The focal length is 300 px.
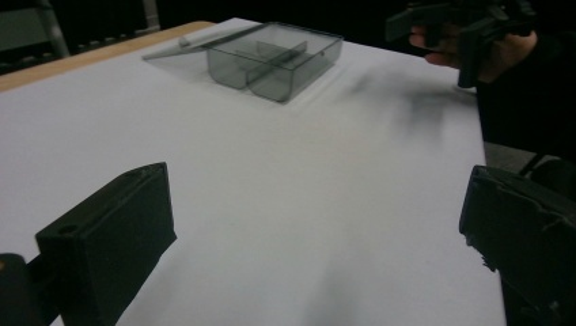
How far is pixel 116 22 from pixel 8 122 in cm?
226.6

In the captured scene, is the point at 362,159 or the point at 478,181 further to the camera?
the point at 362,159

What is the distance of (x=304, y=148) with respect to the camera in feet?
0.97

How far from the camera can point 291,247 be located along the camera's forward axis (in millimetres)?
202

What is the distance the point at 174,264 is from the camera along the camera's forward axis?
184 mm

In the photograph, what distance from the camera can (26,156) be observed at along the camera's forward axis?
0.25m

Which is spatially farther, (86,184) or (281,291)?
(86,184)

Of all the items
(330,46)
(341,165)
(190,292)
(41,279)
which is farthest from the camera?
(330,46)

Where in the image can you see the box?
(279, 57)

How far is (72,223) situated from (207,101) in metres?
0.31

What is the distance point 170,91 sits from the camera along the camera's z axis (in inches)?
14.35

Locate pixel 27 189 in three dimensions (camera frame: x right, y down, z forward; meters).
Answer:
(-0.197, 0.020, 0.221)

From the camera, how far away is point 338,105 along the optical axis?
376mm

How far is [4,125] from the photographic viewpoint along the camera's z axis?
0.28 metres

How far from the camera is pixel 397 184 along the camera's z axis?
26.5cm

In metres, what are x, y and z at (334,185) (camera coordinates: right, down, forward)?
(0.040, 0.019, 0.256)

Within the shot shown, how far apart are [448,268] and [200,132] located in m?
0.25

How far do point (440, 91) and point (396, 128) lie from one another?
0.16m
